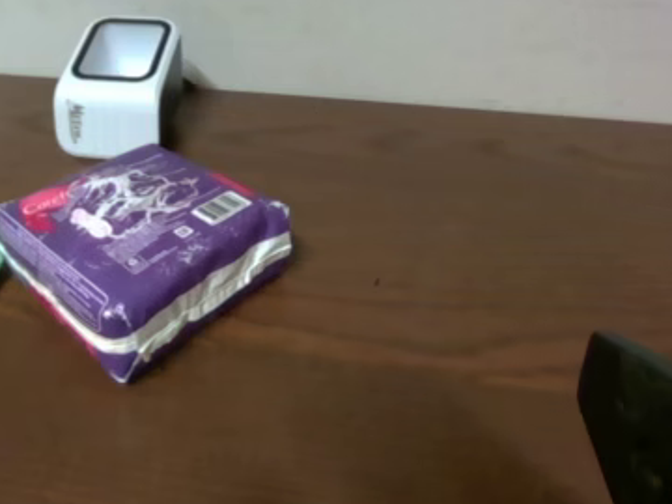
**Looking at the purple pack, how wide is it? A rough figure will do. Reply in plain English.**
The purple pack measures 0.12 m across.

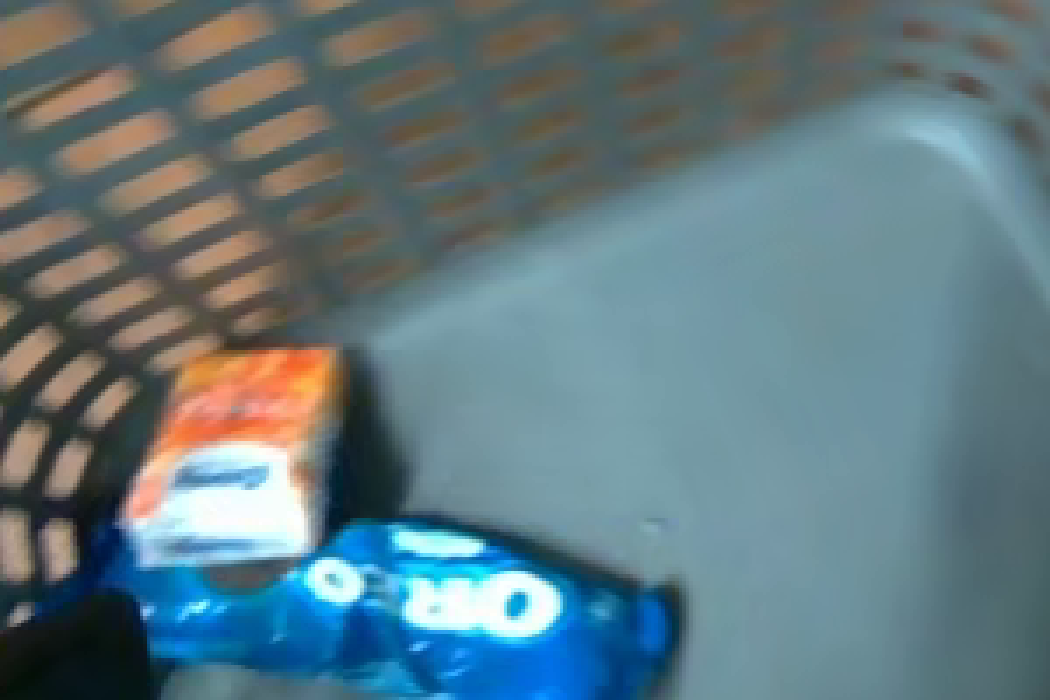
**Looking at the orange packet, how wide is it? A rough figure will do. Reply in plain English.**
The orange packet measures 0.05 m across.

